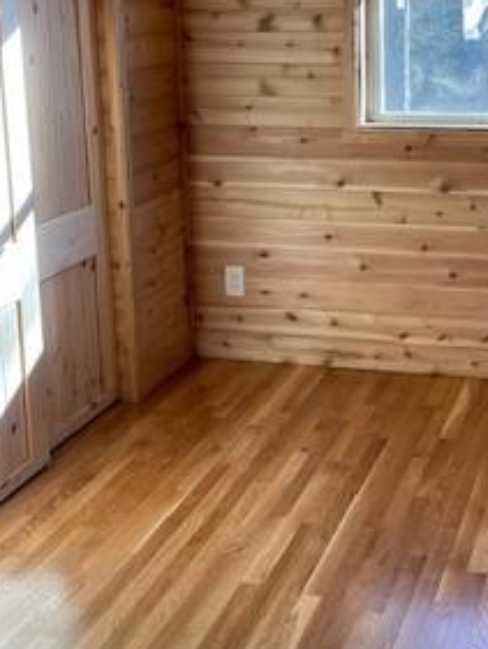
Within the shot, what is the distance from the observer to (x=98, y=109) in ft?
14.0

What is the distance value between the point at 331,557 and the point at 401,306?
1.62 metres

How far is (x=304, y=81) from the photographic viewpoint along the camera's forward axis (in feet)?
14.9

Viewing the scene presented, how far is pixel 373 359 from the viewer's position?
15.8ft

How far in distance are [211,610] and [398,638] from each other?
0.52 meters

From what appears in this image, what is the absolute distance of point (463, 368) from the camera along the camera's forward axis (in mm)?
4671

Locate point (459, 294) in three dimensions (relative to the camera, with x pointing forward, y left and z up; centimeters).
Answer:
(458, -90, 13)

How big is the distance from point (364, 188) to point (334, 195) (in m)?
0.14

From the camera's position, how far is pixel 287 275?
4.86 m

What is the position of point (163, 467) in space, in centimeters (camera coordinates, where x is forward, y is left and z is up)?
(400, 28, -50)

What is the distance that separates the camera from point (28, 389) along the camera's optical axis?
3.93 meters

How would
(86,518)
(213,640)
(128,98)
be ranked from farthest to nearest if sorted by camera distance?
(128,98), (86,518), (213,640)

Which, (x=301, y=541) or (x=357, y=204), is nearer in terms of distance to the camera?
(x=301, y=541)

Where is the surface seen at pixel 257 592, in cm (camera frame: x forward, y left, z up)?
(317, -4, -74)

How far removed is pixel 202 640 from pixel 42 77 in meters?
2.04

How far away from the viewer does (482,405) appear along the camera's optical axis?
4373mm

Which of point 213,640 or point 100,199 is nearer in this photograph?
point 213,640

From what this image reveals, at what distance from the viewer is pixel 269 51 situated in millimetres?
4565

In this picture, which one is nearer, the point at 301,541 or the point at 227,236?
the point at 301,541

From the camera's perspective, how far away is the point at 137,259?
4.54 m

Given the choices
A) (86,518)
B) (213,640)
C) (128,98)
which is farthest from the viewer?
(128,98)

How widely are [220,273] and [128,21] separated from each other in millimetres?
1221

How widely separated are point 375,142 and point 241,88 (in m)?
0.63
